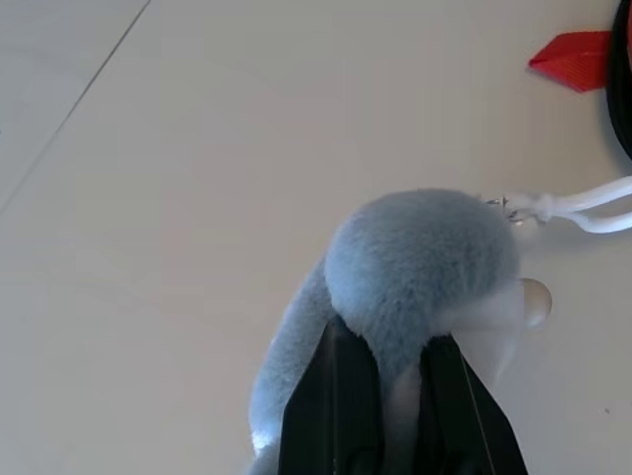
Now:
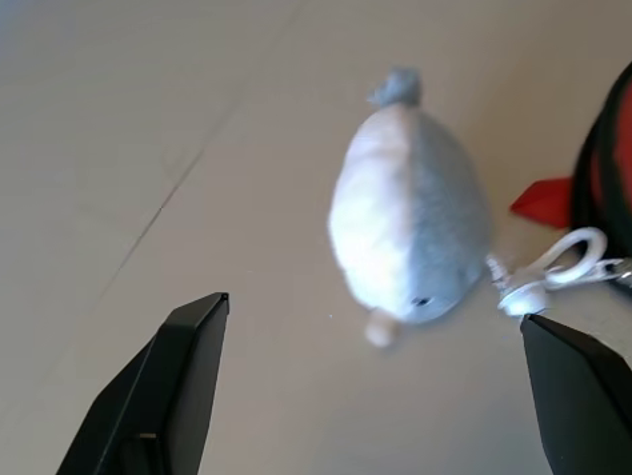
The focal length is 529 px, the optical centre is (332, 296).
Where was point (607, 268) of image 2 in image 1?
moved
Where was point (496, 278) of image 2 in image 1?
moved
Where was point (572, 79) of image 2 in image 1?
out of view
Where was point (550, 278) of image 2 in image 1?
moved
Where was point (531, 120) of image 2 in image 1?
out of view
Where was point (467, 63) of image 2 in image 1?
out of view
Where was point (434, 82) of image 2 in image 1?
out of view
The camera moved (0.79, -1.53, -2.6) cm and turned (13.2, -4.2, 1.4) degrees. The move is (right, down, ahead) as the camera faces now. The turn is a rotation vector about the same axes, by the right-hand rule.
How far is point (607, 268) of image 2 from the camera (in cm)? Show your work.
Same point in image 1: it moved, so can't triangulate
Depth by eye ≈ 21.0 cm
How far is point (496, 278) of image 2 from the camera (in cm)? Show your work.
Same point in image 1: it moved, so can't triangulate
Depth by eye ≈ 23.2 cm
